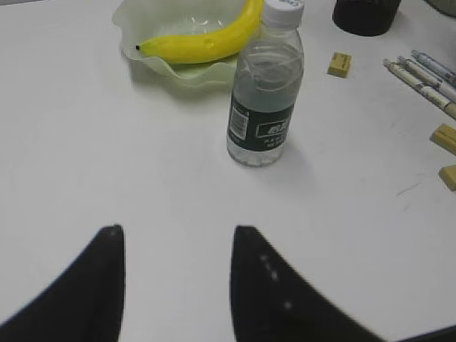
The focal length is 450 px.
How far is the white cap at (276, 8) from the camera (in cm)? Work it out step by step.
Physical size ≈ 2.9 cm
Endpoints: (263, 6), (301, 12)
Size in the image = √((301 − 263)² + (12 − 6)²) = 38 px
Distance from the camera = focal length × physical size / size in the image = 450 × 2.9 / 38 = 34.3 cm
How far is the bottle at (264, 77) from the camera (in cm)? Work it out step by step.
Physical size ≈ 5.6 cm
Endpoints: (235, 72), (300, 84)
Size in the image = √((300 − 235)² + (84 − 72)²) = 66 px
Distance from the camera = focal length × physical size / size in the image = 450 × 5.6 / 66 = 38.2 cm
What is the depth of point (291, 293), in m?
0.085
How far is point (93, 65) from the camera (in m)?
0.577
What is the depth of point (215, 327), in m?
0.348
